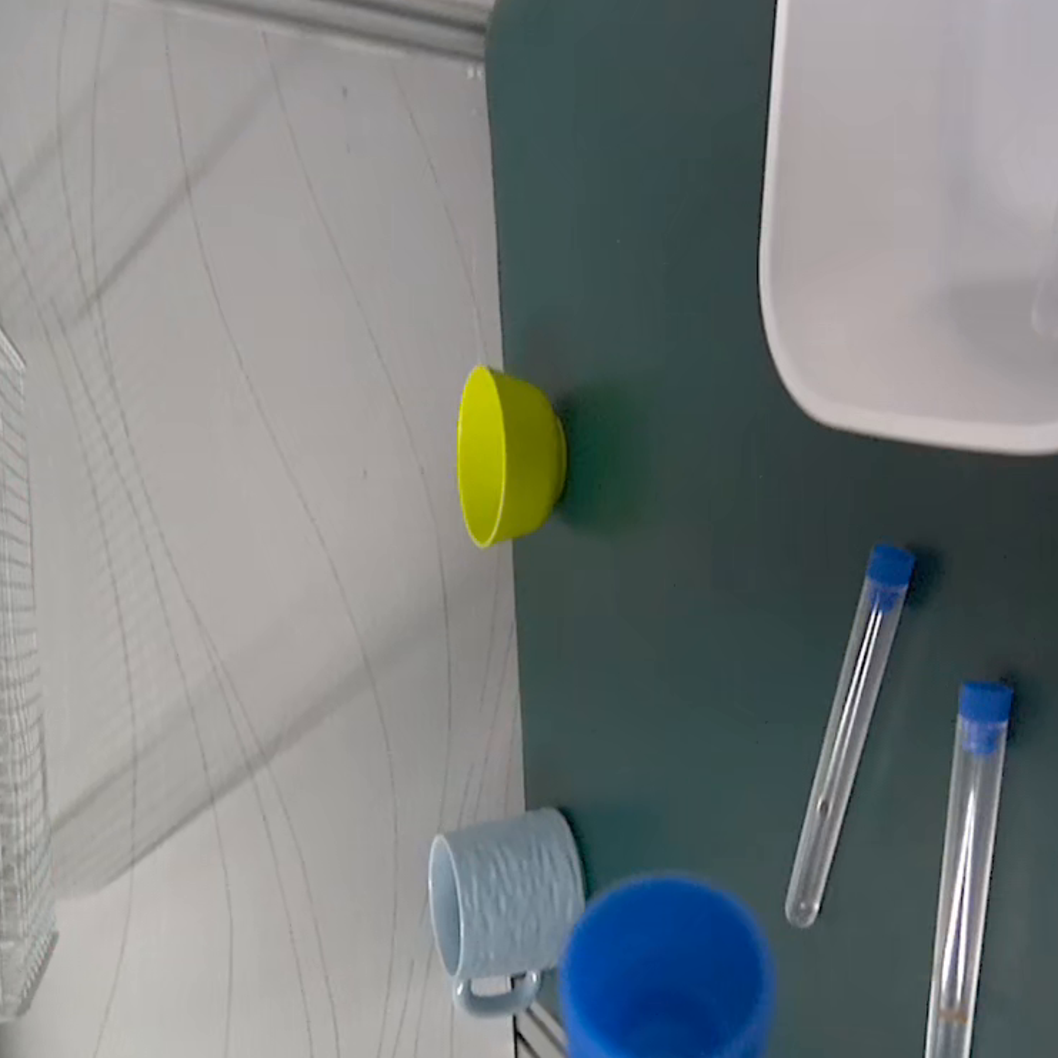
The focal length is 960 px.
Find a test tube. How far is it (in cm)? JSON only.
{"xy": [891, 568], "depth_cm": 33.9}
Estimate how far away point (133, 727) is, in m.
0.672
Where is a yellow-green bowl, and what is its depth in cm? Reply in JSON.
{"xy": [510, 431], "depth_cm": 60.4}
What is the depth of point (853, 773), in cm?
37.6
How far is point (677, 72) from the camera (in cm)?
48.2
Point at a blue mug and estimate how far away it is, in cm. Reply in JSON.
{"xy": [500, 867], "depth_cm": 61.1}
